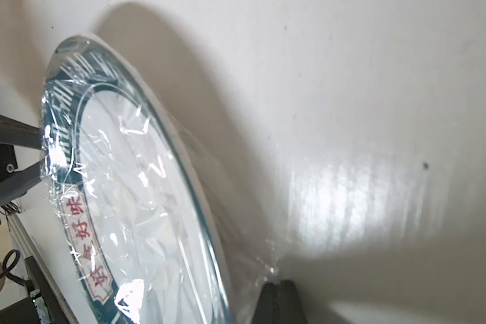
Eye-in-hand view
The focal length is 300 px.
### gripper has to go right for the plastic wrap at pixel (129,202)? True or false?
False.

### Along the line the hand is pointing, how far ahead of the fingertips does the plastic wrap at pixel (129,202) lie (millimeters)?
Around 52 millimeters to go.

